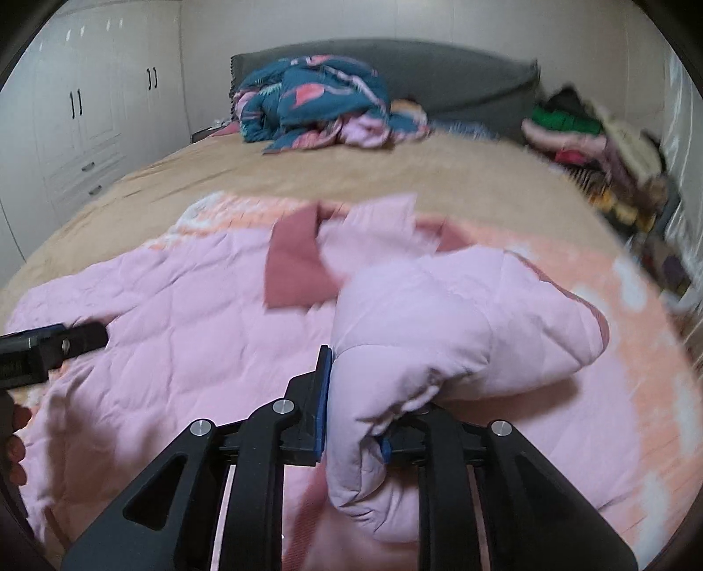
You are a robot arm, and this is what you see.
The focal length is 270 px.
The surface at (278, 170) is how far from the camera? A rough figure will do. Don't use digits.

six hundred twenty-nine millimetres

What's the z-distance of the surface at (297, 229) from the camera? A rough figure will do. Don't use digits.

three hundred five millimetres

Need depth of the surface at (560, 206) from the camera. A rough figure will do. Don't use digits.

five hundred forty-one millimetres

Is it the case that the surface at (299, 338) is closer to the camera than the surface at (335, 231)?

yes

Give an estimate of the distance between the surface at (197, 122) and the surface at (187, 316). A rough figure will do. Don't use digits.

two thousand six hundred ninety-two millimetres

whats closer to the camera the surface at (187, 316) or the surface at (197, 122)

the surface at (187, 316)

